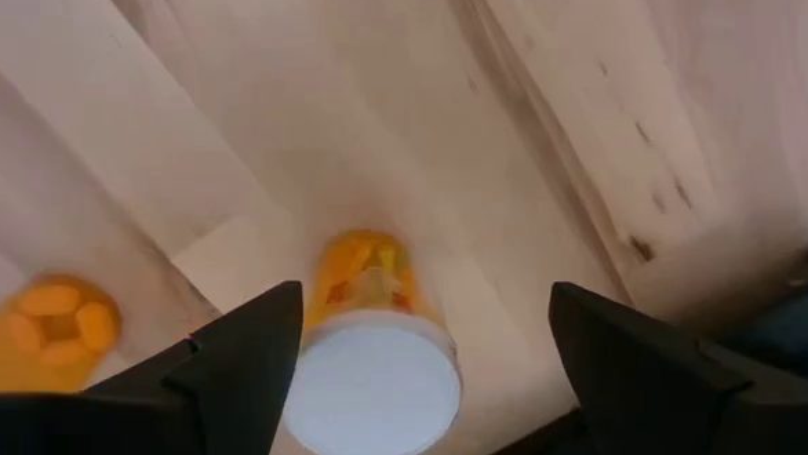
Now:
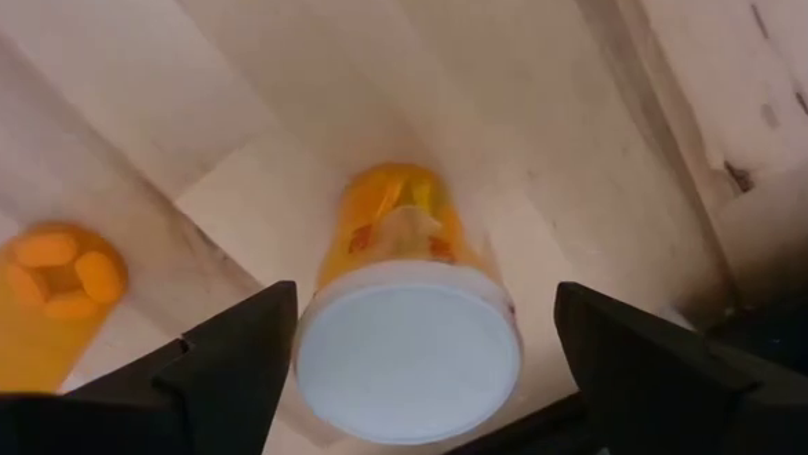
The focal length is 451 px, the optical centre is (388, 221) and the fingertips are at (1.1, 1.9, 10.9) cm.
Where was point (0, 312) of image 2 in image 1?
[3, 357]
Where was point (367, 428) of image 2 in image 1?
[337, 450]
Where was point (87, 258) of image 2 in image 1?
[87, 308]
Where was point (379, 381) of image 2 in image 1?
[349, 411]
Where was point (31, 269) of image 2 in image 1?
[33, 317]
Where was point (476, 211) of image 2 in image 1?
[430, 275]
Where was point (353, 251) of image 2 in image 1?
[330, 303]
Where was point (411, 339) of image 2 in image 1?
[373, 374]
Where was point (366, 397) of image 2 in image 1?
[338, 425]
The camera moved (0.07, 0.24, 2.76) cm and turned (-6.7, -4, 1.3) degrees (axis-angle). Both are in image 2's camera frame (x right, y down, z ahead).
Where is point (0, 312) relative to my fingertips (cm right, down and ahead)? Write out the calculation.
In image 1: (3, 357)
Lens distortion: small
Without the rotation = (3, 357) rotated by (6.7, 4, -1.3) degrees = (66, 303)
Disparity in x = 66 - 0 = 66 px
Pixels from centre = 66 - 388 = -322 px
Depth = (focal length * move right - pixels from centre * move ahead) / disparity = (451 * 0.07 - (-322) * 2.76) / 66 = (31.57 - (-888.72)) / 66 = 920.29 / 66 = 13.9 cm
Right of the camera ~ -12.1 cm
Down from the camera ~ 2.8 cm
From the fingertips = (right, down, depth) - fingertips = (-12.1, 2.8, 13.9) - (1.1, 1.9, 10.9) = (-13.2, 0.9, 3.0) cm
Between the fingers? no
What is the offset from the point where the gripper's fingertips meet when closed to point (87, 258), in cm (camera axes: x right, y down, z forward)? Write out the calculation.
In image 1: (87, 308)
Lens distortion: small
Without the rotation = (87, 308) rotated by (6.7, 4, -1.3) degrees = (136, 258)
Disparity in x = 136 - 87 = 49 px
Pixels from centre = 136 - 388 = -252 px
Depth = (focal length * move right - pixels from centre * move ahead) / disparity = (451 * 0.07 - (-252) * 2.76) / 49 = (31.57 - (-695.52)) / 49 = 727.09 / 49 = 14.8 cm
Right of the camera = (x - centre x) * depth / focal length = (87 - 388) * 14.8 / 451 = -9.9 cm
Down from the camera = (y - centre y) * depth / focal length = (258 - 221) * 14.8 / 451 = 1.2 cm
From the fingertips = (right, down, depth) - fingertips = (-9.9, 1.2, 14.8) - (1.1, 1.9, 10.9) = (-11.0, -0.7, 3.9) cm
Between the fingers? no
